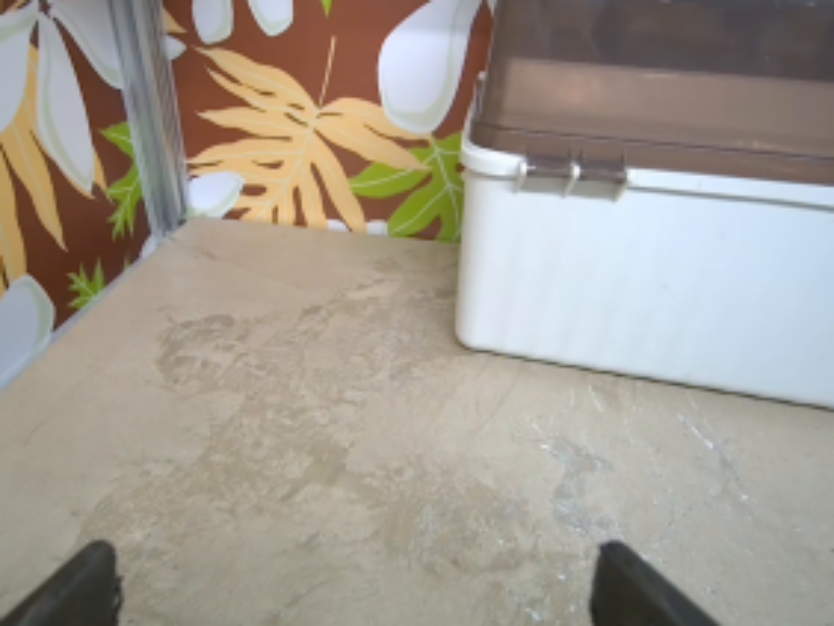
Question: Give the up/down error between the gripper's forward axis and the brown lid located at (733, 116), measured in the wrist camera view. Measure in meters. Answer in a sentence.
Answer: The gripper's vertical error to the brown lid located at (733, 116), expressed in its own frame, is 0.055 meters up.

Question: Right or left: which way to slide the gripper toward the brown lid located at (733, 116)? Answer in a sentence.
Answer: To grasp the brown lid located at (733, 116), the jaws have to slide right.

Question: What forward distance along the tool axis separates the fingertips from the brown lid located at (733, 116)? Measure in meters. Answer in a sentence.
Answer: The gripper's remaining advance to be level with the brown lid located at (733, 116) is 0.186 meters.

